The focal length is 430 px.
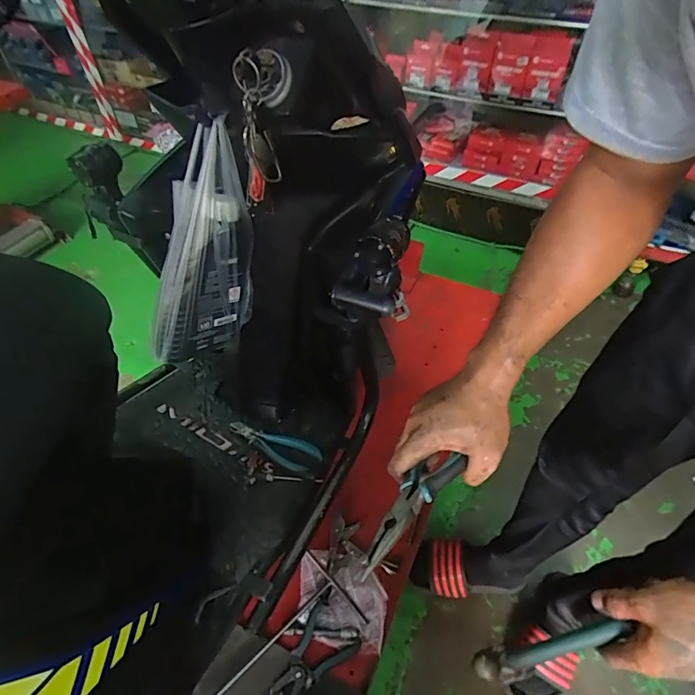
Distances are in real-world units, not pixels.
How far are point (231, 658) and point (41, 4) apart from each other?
2715mm

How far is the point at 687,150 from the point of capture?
30.9 centimetres

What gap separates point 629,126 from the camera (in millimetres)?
310

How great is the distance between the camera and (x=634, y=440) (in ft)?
1.790

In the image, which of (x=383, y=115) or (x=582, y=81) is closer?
(x=582, y=81)

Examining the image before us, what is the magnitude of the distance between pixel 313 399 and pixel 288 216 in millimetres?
367

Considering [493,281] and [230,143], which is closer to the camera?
[230,143]

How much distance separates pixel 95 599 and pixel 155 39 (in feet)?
1.929

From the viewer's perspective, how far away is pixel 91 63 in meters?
2.203

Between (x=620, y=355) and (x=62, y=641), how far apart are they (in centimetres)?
65.8

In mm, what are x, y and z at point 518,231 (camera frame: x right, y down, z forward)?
(694, -470, 1747)

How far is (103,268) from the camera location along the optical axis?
1.661 metres

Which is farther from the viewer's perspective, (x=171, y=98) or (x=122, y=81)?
(x=122, y=81)

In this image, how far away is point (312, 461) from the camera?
72.6 cm

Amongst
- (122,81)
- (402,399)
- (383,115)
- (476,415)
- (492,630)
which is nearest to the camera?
(476,415)

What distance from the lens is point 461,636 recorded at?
0.932 meters

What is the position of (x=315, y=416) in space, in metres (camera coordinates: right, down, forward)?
(-0.060, 0.130, 0.808)

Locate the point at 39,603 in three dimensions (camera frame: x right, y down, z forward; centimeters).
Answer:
(-24.4, 20.3, 34.0)

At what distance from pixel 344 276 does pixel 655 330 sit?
362 mm

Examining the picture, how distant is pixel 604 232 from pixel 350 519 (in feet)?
2.558

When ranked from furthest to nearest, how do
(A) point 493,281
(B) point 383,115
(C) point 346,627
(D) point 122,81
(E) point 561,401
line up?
(D) point 122,81
(A) point 493,281
(E) point 561,401
(C) point 346,627
(B) point 383,115

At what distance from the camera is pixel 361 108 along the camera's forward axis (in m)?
0.516

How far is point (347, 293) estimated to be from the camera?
19.69 inches
